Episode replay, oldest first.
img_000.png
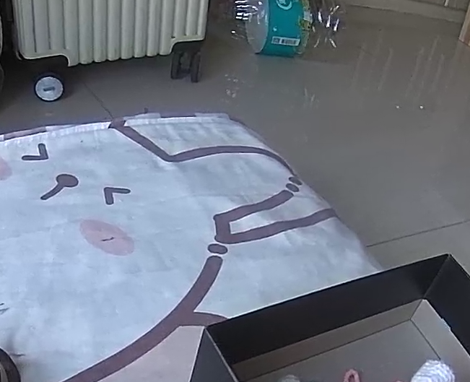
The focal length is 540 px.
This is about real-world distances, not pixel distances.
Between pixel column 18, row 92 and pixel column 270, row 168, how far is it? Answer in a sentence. Between pixel column 270, row 168 and pixel column 18, row 92, the distance is 59 cm.
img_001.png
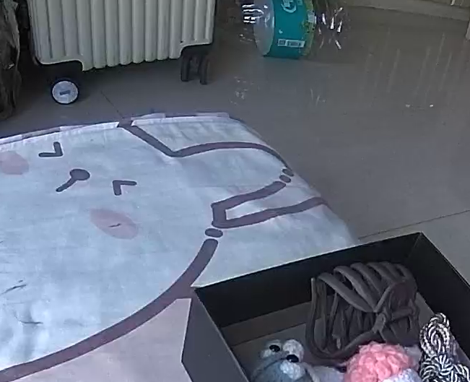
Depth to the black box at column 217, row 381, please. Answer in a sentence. The black box at column 217, row 381 appears at a camera distance of 29 cm.
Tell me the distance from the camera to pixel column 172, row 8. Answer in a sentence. Pixel column 172, row 8 has a depth from the camera of 97 cm.
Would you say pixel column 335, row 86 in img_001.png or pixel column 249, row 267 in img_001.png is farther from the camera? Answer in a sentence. Comparing how far pixel column 335, row 86 in img_001.png and pixel column 249, row 267 in img_001.png are from the camera, the farther is pixel column 335, row 86 in img_001.png.
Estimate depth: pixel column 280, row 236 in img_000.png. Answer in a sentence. The scene depth at pixel column 280, row 236 in img_000.png is 43 cm.
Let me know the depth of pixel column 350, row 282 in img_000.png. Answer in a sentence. The distance from the camera to pixel column 350, row 282 in img_000.png is 31 cm.
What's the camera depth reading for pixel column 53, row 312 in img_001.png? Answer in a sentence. Looking through the camera, pixel column 53, row 312 in img_001.png is about 36 cm away.
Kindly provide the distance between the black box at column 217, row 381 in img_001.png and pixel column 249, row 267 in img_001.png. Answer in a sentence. The black box at column 217, row 381 in img_001.png and pixel column 249, row 267 in img_001.png sit about 14 cm from each other.
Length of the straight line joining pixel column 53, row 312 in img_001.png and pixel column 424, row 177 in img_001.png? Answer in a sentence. The distance from pixel column 53, row 312 in img_001.png to pixel column 424, row 177 in img_001.png is 77 cm.
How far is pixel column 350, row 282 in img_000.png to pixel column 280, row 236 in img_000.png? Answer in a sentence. Pixel column 350, row 282 in img_000.png and pixel column 280, row 236 in img_000.png are 13 cm apart.
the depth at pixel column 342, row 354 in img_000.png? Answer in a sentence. Measured from the camera, pixel column 342, row 354 in img_000.png is 34 cm away.
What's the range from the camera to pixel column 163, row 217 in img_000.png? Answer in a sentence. The distance from the camera to pixel column 163, row 217 in img_000.png is 42 cm.
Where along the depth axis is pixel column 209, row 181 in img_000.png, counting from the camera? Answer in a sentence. Judging by eye, pixel column 209, row 181 in img_000.png is 47 cm from the camera.
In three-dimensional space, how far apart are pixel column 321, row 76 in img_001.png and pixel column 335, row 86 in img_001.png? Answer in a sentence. Pixel column 321, row 76 in img_001.png and pixel column 335, row 86 in img_001.png are 4 cm apart.
